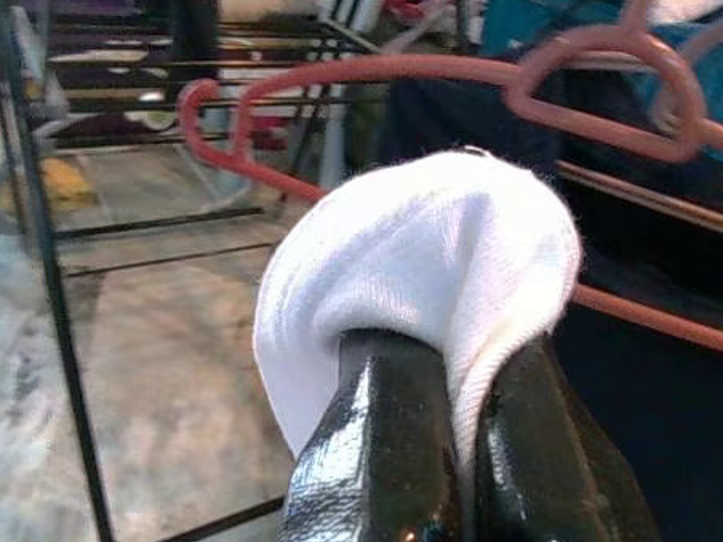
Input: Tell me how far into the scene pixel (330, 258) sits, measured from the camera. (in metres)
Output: Close to 0.083 metres.
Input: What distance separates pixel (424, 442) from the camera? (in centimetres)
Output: The camera is 6.3 centimetres from pixel (424, 442).
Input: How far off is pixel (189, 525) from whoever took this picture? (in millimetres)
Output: 864 millimetres or so.
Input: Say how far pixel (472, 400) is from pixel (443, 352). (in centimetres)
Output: That's roughly 0.8 centimetres.
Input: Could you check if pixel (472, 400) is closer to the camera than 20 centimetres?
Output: yes
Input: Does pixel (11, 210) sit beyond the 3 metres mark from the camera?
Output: no
